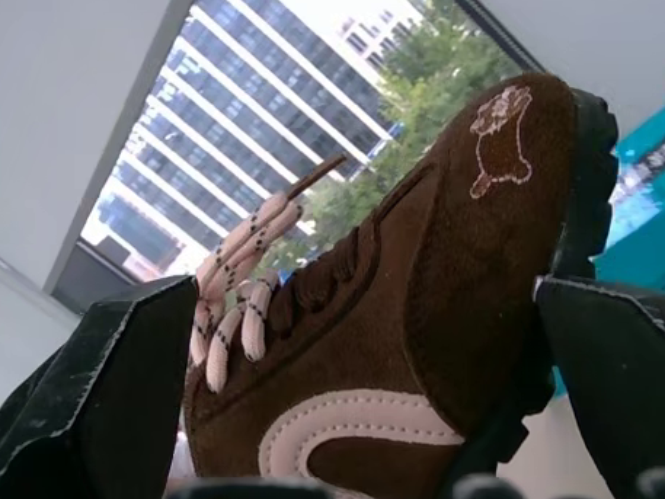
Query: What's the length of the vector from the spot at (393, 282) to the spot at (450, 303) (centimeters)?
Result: 1.2 cm
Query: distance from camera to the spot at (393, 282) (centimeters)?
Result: 11.3 cm
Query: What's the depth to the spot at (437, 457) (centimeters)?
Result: 10.5 cm
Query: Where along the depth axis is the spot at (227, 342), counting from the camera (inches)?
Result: 5.3 in
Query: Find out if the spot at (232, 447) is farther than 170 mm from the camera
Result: no
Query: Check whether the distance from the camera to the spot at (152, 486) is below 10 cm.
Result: yes
